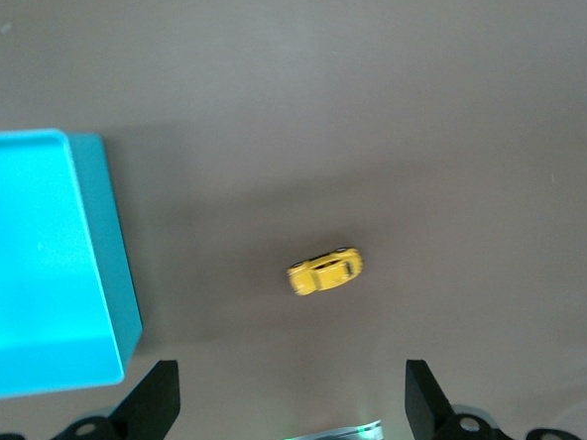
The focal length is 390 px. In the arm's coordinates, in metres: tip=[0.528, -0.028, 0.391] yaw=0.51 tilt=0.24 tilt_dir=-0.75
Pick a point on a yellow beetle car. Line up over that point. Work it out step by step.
Yellow beetle car: at (324, 272)
Spot straight below the gripper: (288, 178)
Offset right in the image ~ 0.045 m
Offset up in the image ~ -0.120 m
Image right, in the arm's axes = (cos(yaw), sin(yaw)) = (cos(0.51), sin(0.51)) = (0.873, 0.488)
Image up, in the arm's axes = (-sin(yaw), cos(yaw)) = (-0.488, 0.873)
Move = offset right * image right + offset up * image up = 0.045 * (0.873, 0.488) + (-0.120) * (-0.488, 0.873) = (0.098, -0.083) m
Target = tip + move = (0.528, -0.028) + (0.098, -0.083) = (0.626, -0.111) m
Length of the move = sqrt(0.098**2 + (-0.083)**2) = 0.128 m
Lined up before the move (within 0.02 m)? 0.128 >= 0.02, so no
